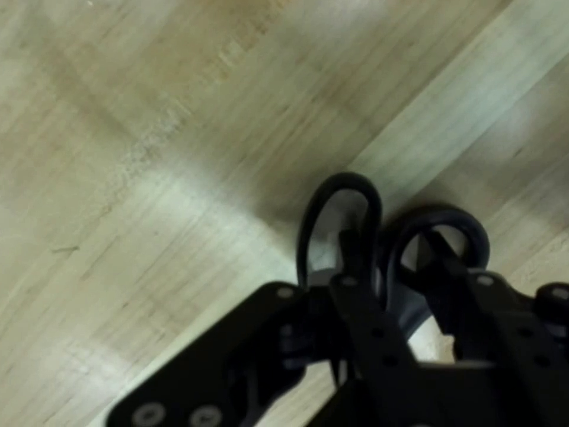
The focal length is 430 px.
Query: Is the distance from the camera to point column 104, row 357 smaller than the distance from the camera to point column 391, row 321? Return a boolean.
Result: False
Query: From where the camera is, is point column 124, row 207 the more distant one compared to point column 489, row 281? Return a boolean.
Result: True
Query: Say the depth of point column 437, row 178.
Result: Roughly 0.159m.
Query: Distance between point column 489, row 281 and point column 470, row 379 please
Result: Roughly 0.042m.
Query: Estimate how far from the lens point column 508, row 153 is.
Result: Roughly 0.155m.
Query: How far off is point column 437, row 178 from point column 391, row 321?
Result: Roughly 0.079m.
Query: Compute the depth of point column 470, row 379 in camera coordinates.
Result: Roughly 0.088m.
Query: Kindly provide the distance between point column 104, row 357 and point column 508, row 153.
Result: Roughly 0.185m.
